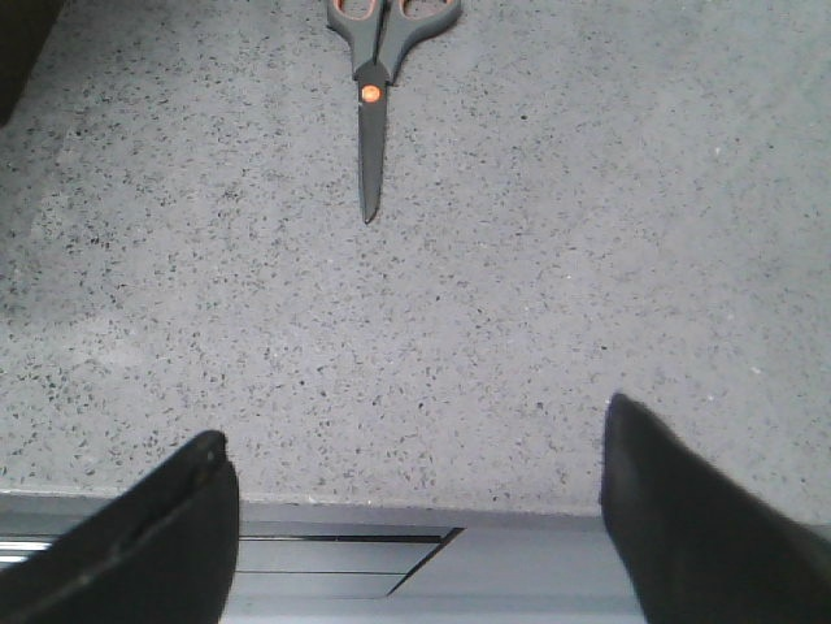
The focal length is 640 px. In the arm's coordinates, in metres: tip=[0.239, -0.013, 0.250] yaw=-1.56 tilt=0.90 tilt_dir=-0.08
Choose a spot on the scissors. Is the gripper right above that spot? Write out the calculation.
Scissors: at (382, 35)
Going straight down, the gripper lands at: (387, 581)
Error right in the picture ≈ -0.005 m
Error up in the picture ≈ 0.293 m
Picture right, in the arm's axes = (cos(yaw), sin(yaw)) = (cos(-1.56), sin(-1.56)) = (0.011, -1.000)
Picture up, in the arm's axes = (-sin(yaw), cos(yaw)) = (1.000, 0.011)
Move = error right × picture right + error up × picture up = -0.005 × (0.011, -1.000) + 0.293 × (1.000, 0.011) = (0.293, 0.008) m
Goal = tip + move = (0.239, -0.013) + (0.293, 0.008) = (0.532, -0.005) m
Distance to move = √(0.293² + 0.008²) = 0.293 m
Lined up (within 0.02 m)? 0.293 ≥ 0.02, so no
